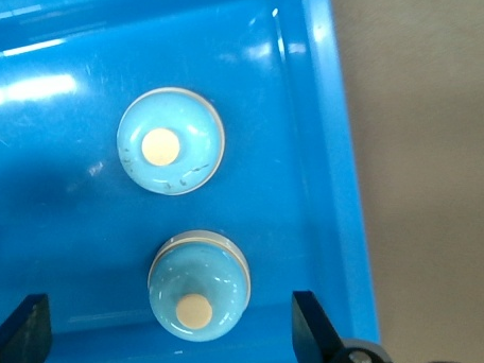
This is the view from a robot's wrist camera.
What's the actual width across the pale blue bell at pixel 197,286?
6.1 centimeters

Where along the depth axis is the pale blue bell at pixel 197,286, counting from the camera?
22.7 centimeters

